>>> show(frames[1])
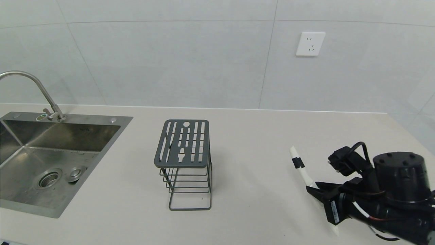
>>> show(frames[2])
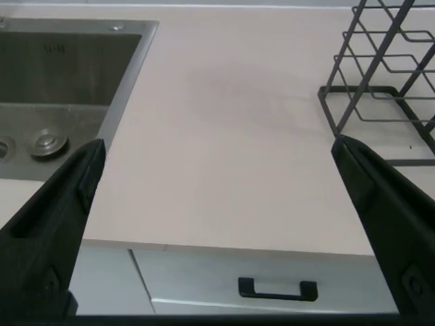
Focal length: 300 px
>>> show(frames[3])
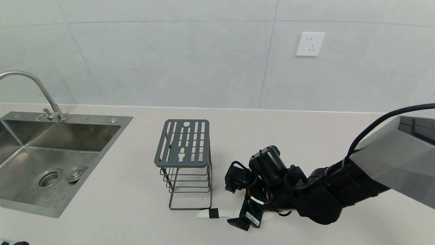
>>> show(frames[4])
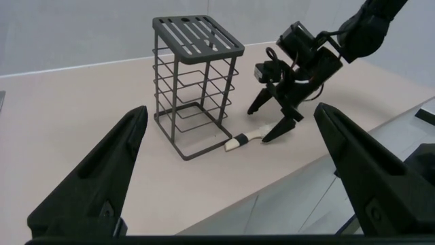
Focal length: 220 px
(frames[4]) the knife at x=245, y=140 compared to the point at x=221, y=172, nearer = point at x=221, y=172
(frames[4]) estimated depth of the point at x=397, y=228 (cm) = 7.0
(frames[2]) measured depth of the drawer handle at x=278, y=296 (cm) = 39.2
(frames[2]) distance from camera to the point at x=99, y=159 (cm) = 12.0
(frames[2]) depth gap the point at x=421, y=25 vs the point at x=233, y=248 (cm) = 36.4
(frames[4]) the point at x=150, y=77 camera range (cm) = 64.4
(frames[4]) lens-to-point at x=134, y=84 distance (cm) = 60.5
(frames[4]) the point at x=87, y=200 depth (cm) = 6.9
